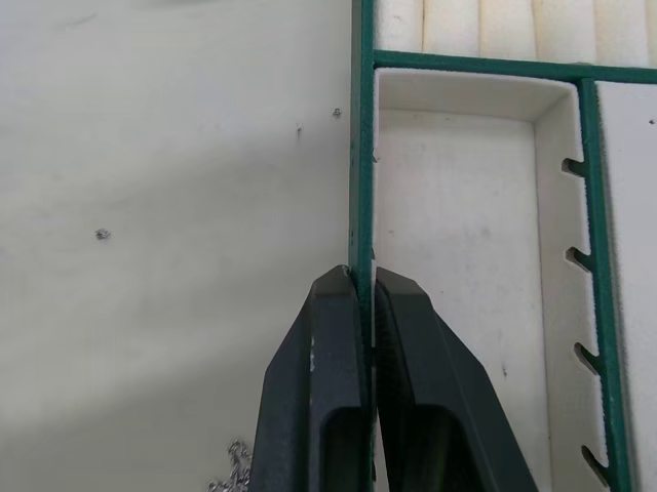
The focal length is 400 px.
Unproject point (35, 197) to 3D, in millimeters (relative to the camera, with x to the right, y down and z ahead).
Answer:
(-105, -17, 144)

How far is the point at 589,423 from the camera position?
0.298ft

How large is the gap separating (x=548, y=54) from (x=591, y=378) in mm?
87

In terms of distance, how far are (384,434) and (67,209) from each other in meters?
0.135

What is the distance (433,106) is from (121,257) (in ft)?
0.383

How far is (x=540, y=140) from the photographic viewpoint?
0.372 feet

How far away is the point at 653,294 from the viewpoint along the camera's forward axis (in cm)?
9.2

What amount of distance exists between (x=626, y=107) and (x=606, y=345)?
0.060 metres

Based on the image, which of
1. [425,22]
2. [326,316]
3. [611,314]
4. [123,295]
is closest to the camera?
[326,316]

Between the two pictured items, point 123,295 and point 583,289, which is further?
point 123,295

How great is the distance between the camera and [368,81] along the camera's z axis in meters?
0.094

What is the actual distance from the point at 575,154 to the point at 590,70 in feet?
0.073

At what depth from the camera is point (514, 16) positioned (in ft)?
0.374

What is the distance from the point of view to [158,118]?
0.152m

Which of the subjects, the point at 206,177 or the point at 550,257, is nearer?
the point at 550,257

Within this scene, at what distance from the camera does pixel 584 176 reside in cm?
9.9

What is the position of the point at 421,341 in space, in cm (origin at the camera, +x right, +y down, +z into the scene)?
(1.6, 1.6, 6.7)

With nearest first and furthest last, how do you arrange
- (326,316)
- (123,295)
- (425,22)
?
(326,316) < (425,22) < (123,295)

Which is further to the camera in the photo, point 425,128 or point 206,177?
point 206,177

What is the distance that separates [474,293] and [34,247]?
0.487 ft

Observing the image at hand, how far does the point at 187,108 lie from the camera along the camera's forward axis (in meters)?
0.154

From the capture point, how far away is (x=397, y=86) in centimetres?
10.3

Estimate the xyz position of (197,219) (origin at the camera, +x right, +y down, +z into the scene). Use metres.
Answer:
(-0.048, -0.009, 0.148)
